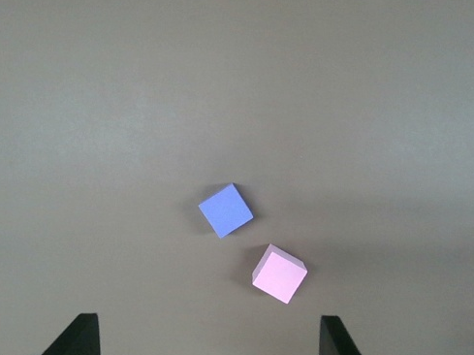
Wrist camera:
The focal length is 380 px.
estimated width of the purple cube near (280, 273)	0.069 m.
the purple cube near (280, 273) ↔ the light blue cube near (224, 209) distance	0.129 m.
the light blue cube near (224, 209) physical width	0.060 m.
